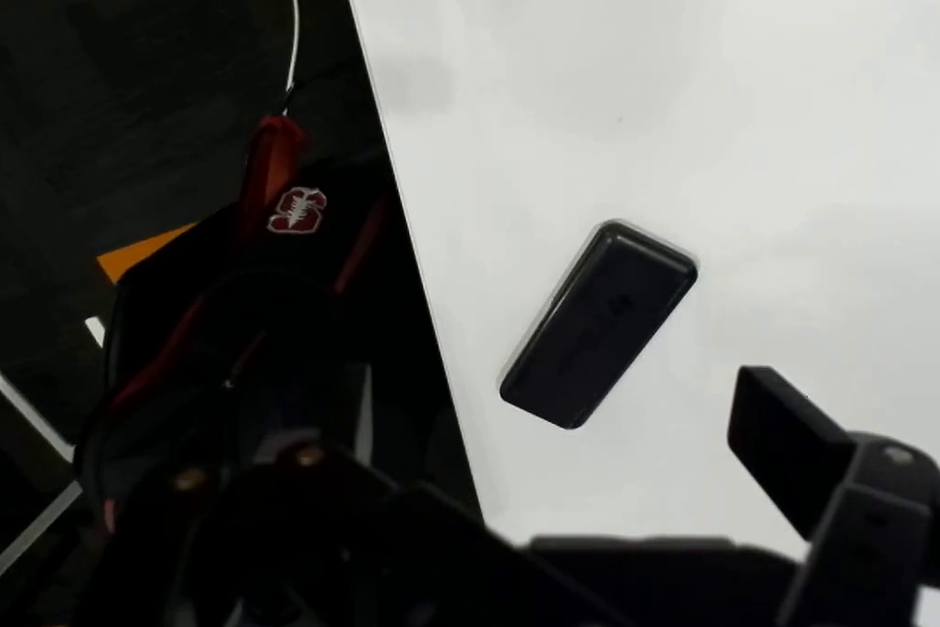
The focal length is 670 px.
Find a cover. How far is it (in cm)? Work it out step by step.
Position in the image: (588, 340)
Opposite edges: (551, 298), (638, 356)
Size in the image = √((638 − 551)² + (356 − 298)²) = 105 px
Real size ≈ 8.9 cm
Depth = focal length × real size ÷ size in the image = 670 × 8.9 ÷ 105 = 56.8 cm
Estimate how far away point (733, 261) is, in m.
0.523
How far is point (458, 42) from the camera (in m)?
0.476
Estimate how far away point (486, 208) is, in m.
0.535
